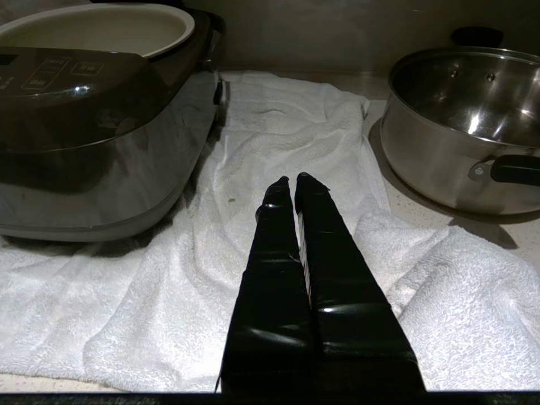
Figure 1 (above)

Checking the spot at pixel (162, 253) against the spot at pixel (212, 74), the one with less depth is the spot at pixel (162, 253).
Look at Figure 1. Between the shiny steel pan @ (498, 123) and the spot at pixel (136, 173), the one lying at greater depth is the shiny steel pan @ (498, 123).
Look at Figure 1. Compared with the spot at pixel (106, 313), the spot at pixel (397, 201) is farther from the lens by 0.12 meters.
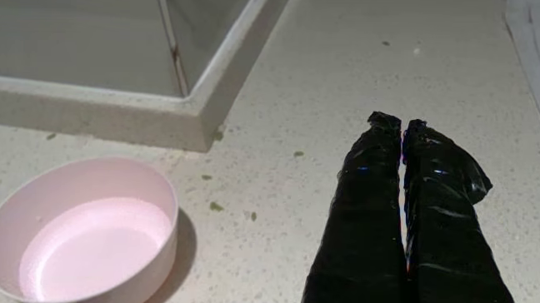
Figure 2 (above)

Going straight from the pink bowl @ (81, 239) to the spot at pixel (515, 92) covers 0.39 meters.
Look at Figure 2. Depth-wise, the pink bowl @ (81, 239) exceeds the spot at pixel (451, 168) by 0.29 meters.
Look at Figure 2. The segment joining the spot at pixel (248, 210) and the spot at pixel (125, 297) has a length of 0.11 meters.
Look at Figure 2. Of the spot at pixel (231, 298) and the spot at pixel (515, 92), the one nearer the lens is the spot at pixel (231, 298).
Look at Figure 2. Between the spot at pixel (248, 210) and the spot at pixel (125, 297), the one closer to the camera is the spot at pixel (125, 297).
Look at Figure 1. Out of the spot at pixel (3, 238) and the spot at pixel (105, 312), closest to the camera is the spot at pixel (105, 312).
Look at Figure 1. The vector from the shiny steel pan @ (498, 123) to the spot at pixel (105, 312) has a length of 0.55 meters.
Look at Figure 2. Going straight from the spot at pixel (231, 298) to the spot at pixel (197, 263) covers 0.04 meters.
